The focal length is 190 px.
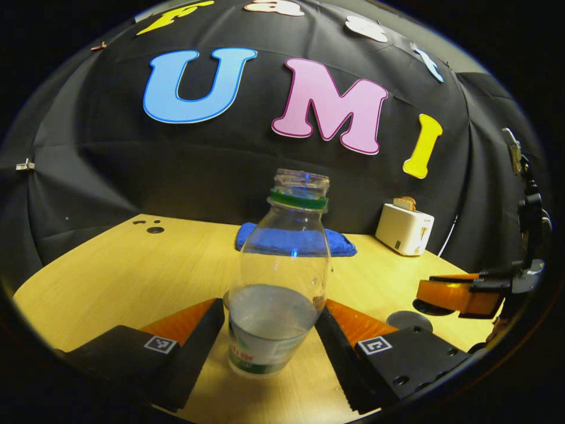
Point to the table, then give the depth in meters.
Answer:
(116, 265), 0.245 meters

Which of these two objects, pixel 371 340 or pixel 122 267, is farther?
pixel 122 267

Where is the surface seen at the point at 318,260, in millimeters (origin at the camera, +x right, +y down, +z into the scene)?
(19, 29, 94)

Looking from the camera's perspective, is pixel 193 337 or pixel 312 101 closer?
pixel 193 337

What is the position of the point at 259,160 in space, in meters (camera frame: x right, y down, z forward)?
(-0.064, -0.164, 0.507)

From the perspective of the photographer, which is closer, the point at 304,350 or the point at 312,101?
the point at 304,350

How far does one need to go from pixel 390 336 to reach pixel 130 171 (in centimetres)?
68.4

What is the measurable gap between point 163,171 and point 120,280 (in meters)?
0.377

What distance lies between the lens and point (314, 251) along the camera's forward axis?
92 millimetres

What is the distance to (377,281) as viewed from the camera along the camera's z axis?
372mm

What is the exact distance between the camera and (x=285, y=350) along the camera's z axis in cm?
9.8

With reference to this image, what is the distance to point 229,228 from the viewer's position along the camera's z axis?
1.806ft

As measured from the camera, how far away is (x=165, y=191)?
49.0 centimetres

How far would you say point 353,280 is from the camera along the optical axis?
373 mm

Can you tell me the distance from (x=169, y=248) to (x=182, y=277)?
4.78 inches

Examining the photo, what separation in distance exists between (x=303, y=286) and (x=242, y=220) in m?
0.503

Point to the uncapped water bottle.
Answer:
[279, 282]

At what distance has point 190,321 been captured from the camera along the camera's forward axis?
97mm

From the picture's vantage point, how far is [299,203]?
8.3 centimetres
